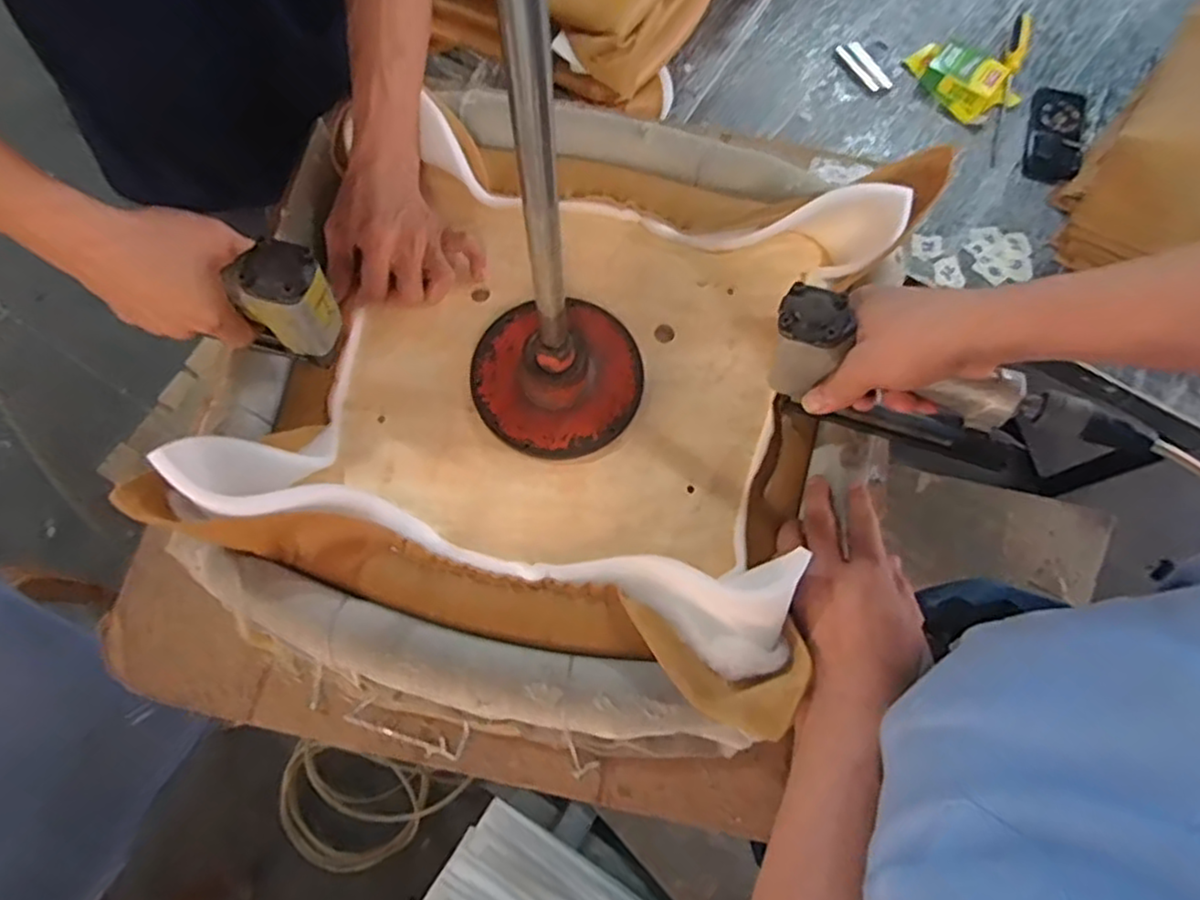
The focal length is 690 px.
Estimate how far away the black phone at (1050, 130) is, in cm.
112.7
